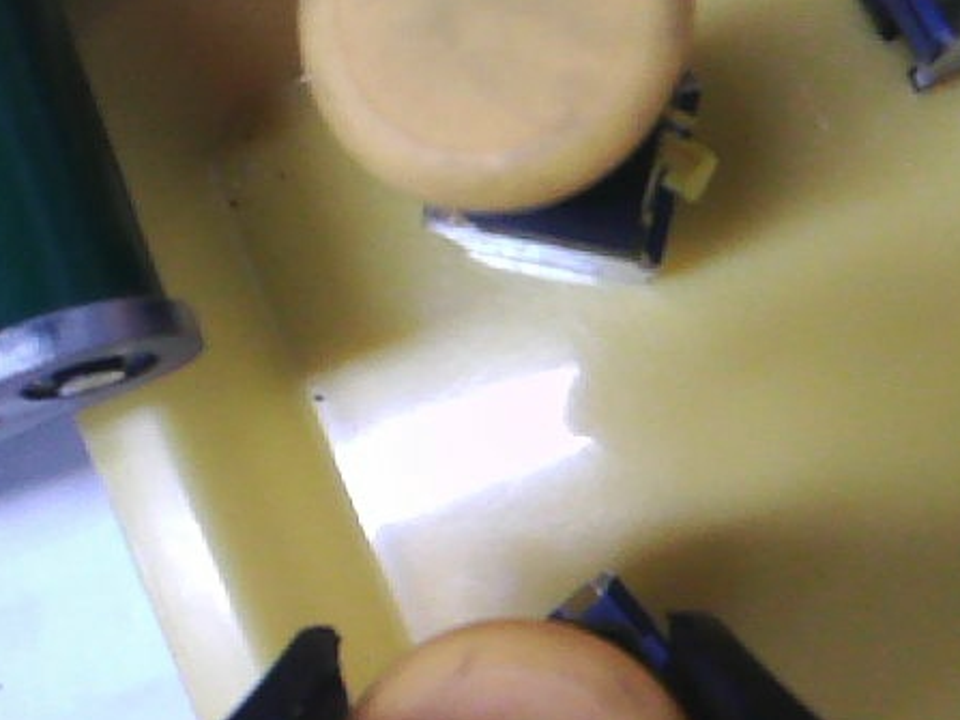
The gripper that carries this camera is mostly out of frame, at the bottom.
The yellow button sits 7 centimetres from the gripper's fingertips.
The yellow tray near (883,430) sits 8 centimetres from the gripper's fingertips.
